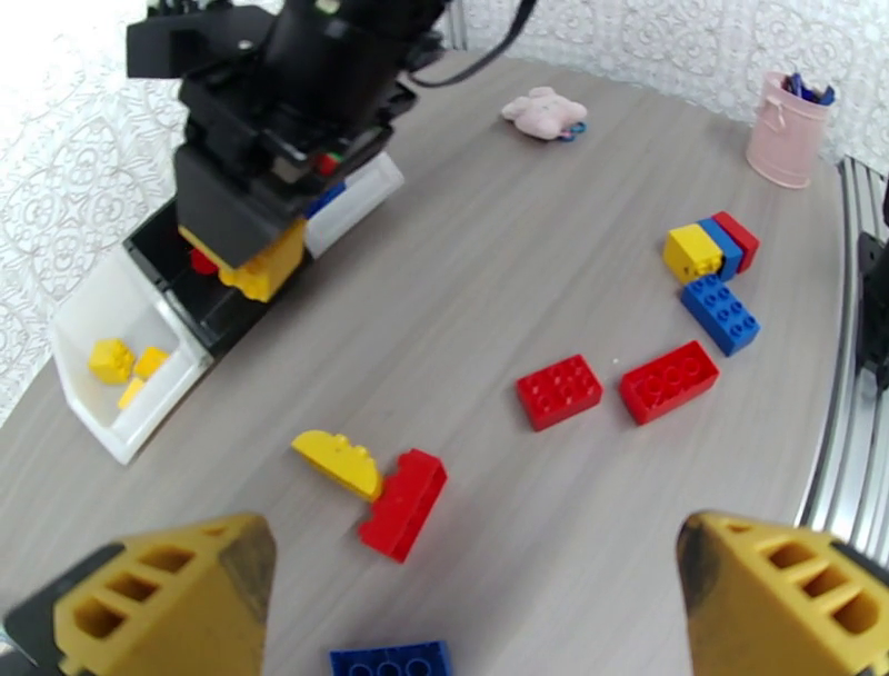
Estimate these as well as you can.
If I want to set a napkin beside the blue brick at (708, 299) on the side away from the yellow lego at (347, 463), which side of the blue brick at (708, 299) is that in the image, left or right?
right
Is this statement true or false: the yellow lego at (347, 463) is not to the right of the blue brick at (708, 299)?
true
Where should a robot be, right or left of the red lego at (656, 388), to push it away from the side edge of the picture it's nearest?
right
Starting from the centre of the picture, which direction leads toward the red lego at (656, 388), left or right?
right
